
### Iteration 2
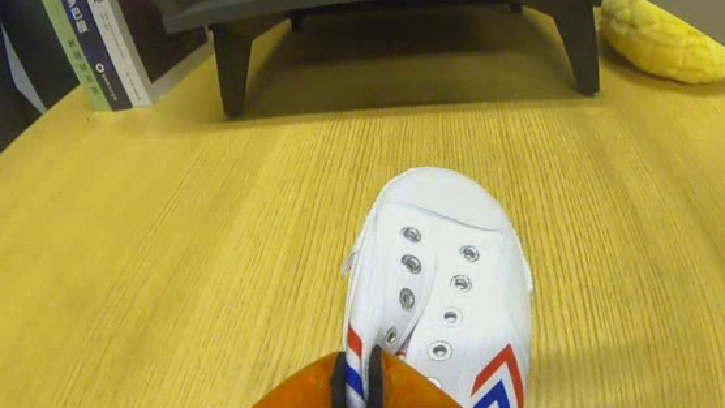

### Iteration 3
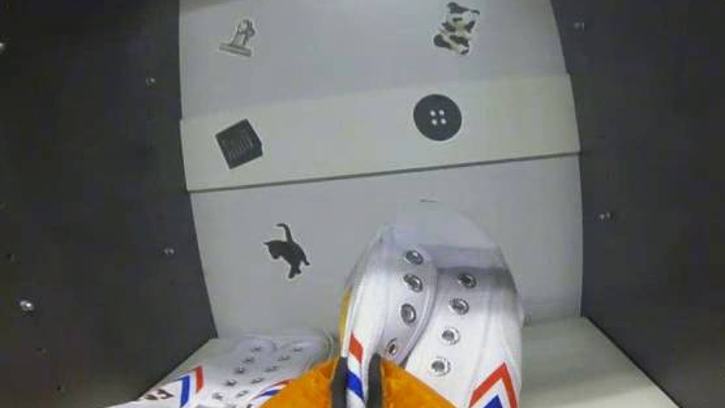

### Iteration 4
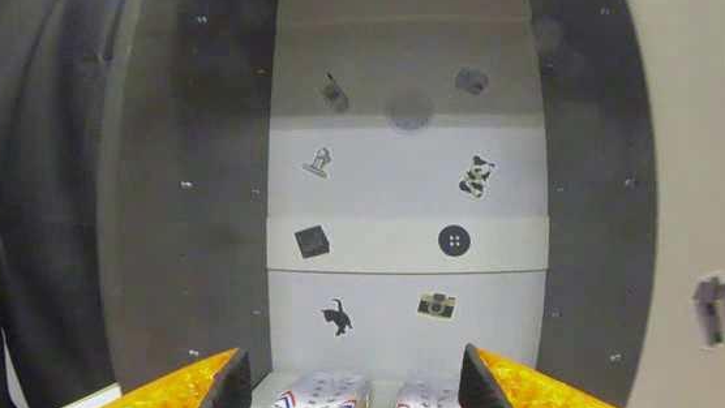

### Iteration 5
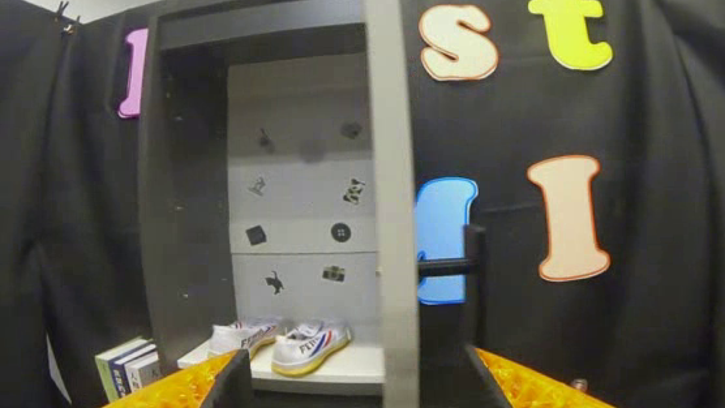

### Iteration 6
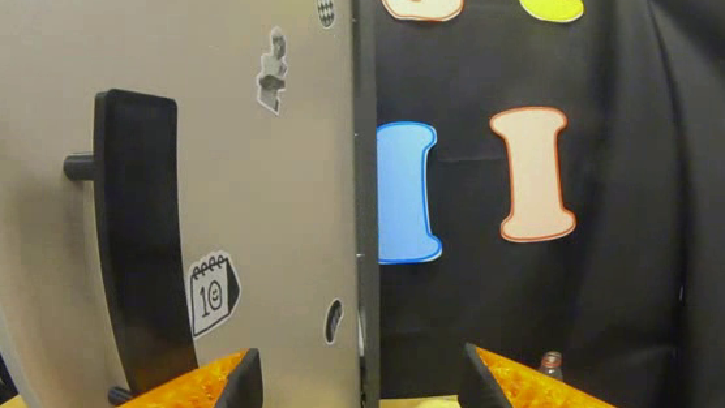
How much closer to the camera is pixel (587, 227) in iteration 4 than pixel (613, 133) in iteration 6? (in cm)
45.6

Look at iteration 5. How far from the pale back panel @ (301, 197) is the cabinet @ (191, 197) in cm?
22.2

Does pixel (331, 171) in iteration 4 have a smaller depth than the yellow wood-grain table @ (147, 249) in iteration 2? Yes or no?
no

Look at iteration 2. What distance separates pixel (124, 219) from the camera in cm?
27.9

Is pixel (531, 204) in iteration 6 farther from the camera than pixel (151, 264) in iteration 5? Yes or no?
yes

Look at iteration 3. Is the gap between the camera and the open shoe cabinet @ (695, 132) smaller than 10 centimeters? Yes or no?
no

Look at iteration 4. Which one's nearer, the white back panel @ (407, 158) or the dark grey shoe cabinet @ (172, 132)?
dark grey shoe cabinet

